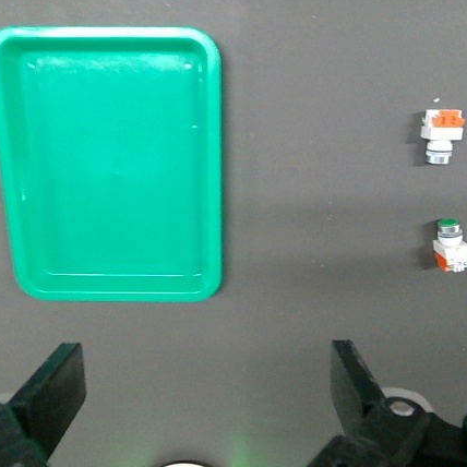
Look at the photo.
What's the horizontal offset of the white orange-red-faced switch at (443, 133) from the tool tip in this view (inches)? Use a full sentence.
Lining my fingers up with the white orange-red-faced switch at (443, 133) takes a sideways move of 9.9 inches right.
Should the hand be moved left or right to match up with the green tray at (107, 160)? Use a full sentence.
The green tray at (107, 160) is positioned to the gripper's left.
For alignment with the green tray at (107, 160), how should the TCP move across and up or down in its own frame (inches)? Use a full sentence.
The sideways and vertical offset from the gripper's axis to the green tray at (107, 160) is 5.9 inches left and 3.6 inches up.
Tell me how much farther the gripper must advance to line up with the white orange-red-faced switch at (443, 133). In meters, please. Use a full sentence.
Along the gripper's pointing direction, the white orange-red-faced switch at (443, 133) lies ahead of the fingertips by 0.340 meters.
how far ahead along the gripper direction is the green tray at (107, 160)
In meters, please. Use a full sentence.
Along the tool axis, the green tray at (107, 160) sits beyond the tool tip by 0.372 meters.
